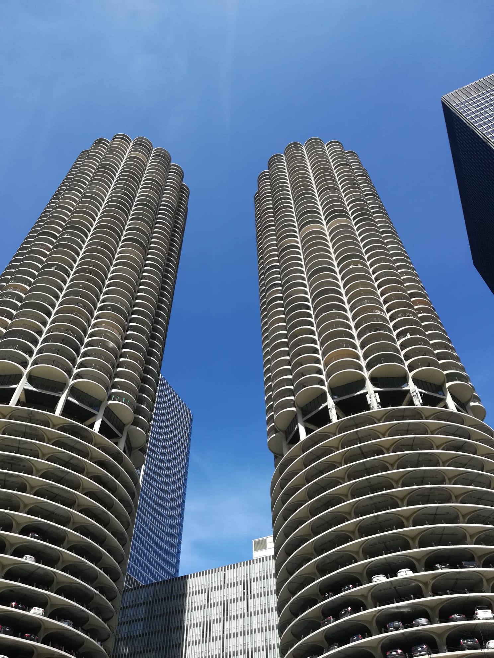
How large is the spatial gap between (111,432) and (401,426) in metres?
37.9

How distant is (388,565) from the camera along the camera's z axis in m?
49.7

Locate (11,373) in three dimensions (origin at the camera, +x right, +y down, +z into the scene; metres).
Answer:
(-29.19, 5.48, 70.44)

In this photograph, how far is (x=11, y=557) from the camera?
51.4m

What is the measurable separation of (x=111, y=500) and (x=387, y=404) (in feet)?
113

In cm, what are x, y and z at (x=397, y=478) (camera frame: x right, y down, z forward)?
(1482, 1472, 5591)

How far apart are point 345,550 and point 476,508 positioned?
40.9 ft

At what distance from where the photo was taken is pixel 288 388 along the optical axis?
75125 millimetres

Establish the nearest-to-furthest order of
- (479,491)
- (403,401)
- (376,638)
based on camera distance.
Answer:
(376,638), (479,491), (403,401)

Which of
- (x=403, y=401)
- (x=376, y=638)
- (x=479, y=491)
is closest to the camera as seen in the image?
(x=376, y=638)

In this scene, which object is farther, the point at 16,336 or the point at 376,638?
the point at 16,336

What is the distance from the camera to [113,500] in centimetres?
6588

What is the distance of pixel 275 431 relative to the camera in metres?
77.1

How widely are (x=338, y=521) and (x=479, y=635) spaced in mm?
16418

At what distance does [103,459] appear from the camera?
66.8 m

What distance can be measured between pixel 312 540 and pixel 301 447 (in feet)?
41.7

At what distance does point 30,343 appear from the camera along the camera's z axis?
74188 mm

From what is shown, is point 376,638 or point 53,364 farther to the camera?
point 53,364

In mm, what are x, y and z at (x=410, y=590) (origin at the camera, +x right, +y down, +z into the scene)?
(13661, 21915, 47656)

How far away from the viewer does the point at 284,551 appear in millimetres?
60719

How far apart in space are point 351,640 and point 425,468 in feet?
56.2

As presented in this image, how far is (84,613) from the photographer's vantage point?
54.6 meters

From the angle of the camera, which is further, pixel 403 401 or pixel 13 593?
pixel 403 401
